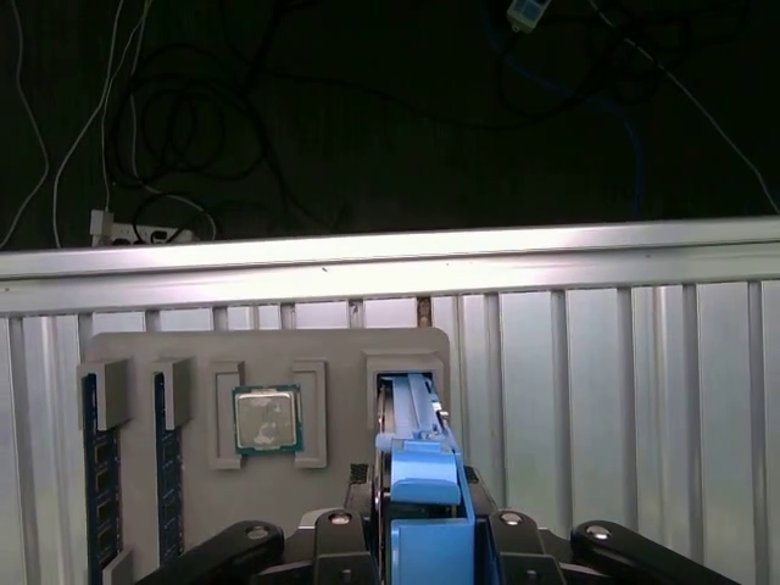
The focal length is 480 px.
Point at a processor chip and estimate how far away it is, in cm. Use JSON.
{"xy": [266, 411], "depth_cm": 26.5}
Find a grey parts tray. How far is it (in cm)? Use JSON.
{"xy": [334, 366], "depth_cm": 27.7}
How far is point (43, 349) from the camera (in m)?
0.282
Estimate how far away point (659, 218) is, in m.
1.117
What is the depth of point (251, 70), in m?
1.094
